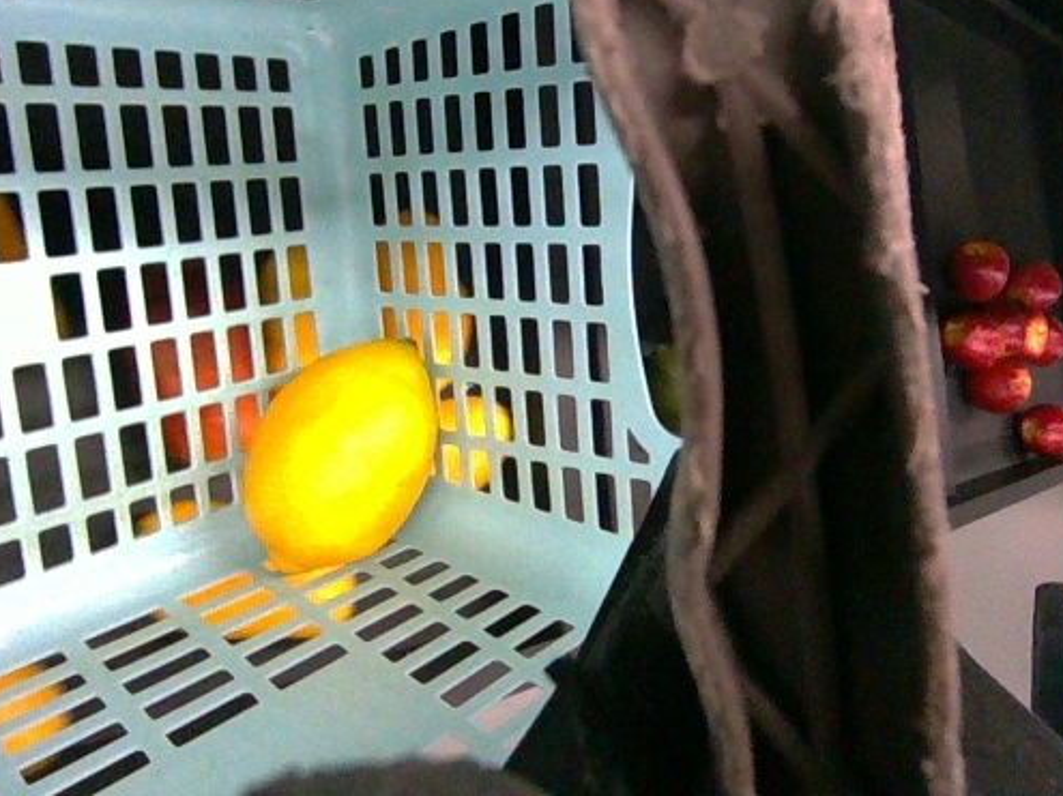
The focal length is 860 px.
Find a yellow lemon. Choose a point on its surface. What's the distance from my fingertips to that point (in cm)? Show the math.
Where the fingertips would meet: pixel (720, 472), depth ≈ 10.2 cm
Yellow lemon: pixel (342, 453), depth ≈ 30.2 cm
Forward = object depth - fingertip depth = 30.2 - 10.2 = 20.0 cm
Right of the fingertips ≈ -11.6 cm
Down from the fingertips ≈ 3.6 cm
Straight-line distance = sqrt(forward^2 + right^2 + down^2) = sqrt(20.0^2 + (-11.6)^2 + 3.6^2) = 23.4 cm
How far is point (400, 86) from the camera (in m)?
0.32
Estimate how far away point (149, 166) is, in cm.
28.8
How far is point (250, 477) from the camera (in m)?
0.30
